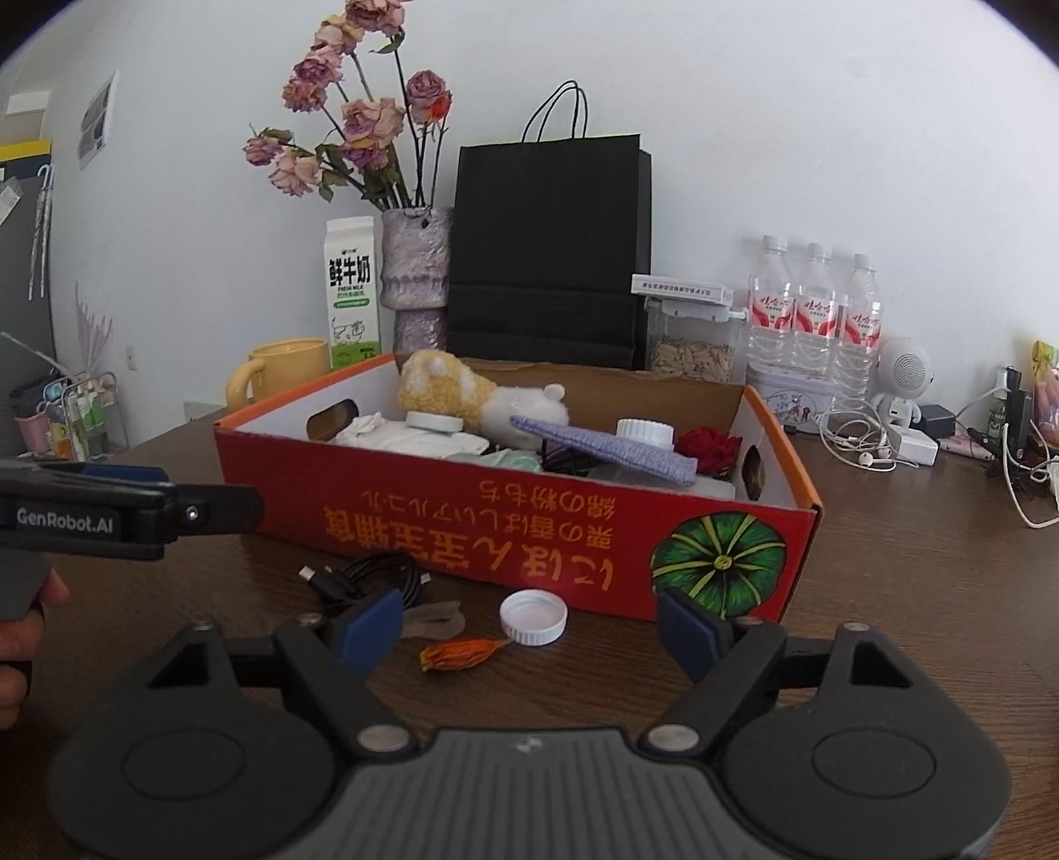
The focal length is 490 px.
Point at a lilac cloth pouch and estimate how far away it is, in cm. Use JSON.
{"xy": [663, 464], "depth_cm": 23.7}
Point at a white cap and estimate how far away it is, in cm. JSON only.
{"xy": [531, 616], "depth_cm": 21.6}
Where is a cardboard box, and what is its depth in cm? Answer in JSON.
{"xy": [590, 542], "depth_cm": 20.8}
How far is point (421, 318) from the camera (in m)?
0.659
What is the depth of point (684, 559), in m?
0.200
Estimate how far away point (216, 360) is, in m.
1.018
